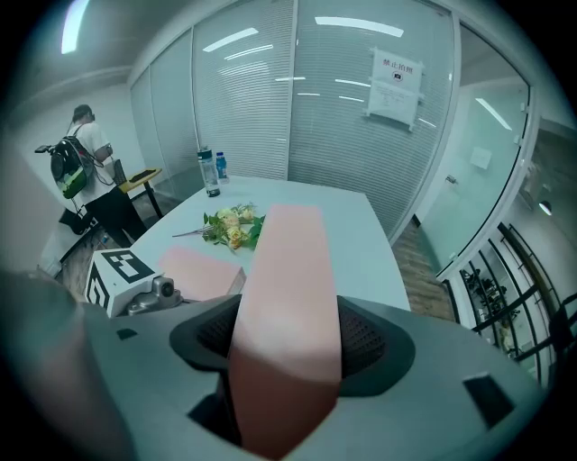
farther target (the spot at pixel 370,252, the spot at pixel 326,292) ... The spot at pixel 370,252.
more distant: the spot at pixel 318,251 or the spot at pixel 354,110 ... The spot at pixel 354,110.
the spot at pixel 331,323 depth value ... 2.7 inches.
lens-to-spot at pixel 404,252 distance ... 55.9 inches.
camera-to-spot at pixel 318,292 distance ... 3.3 inches.
